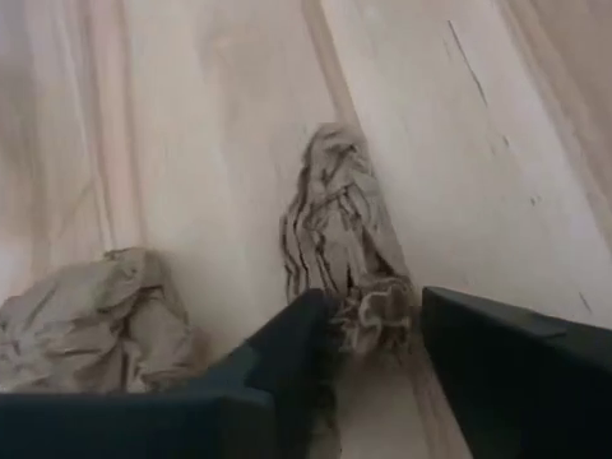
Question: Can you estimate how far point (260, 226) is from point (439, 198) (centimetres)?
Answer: 5.3 cm.

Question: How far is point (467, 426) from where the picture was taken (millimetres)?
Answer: 79 mm.

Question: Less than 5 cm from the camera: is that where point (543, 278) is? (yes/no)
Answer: No.

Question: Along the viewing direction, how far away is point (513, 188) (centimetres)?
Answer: 10.8 cm.

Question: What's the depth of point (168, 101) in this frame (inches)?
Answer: 5.5 in.

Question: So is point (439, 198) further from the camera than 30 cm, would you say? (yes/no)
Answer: No.

